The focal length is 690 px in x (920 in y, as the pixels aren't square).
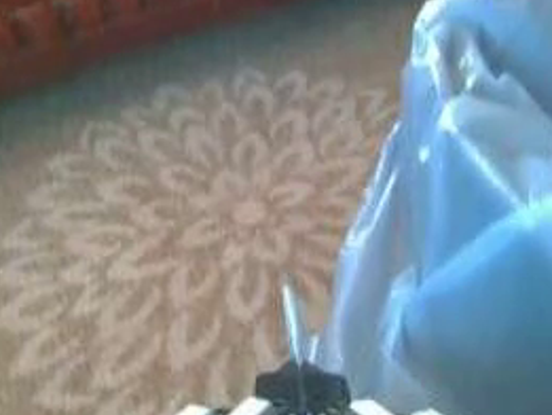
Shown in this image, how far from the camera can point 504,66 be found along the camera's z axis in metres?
0.24

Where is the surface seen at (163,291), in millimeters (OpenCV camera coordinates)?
(-91, 50, 566)

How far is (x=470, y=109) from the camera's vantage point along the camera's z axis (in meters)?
0.18

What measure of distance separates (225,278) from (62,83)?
1.171 feet

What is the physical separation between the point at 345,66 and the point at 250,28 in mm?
145

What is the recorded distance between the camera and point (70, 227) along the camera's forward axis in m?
0.63

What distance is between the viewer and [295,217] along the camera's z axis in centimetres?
62.4

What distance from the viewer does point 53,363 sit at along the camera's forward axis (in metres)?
0.52

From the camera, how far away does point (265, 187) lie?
2.151 feet

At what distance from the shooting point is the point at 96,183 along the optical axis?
0.67 m

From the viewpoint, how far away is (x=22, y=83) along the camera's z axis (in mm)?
639

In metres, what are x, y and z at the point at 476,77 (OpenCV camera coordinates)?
(0.061, -0.030, 0.209)

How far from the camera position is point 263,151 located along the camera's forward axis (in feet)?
2.29

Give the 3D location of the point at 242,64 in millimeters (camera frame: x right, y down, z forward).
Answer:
(-40, -129, 822)

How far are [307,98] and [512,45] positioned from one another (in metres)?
0.52
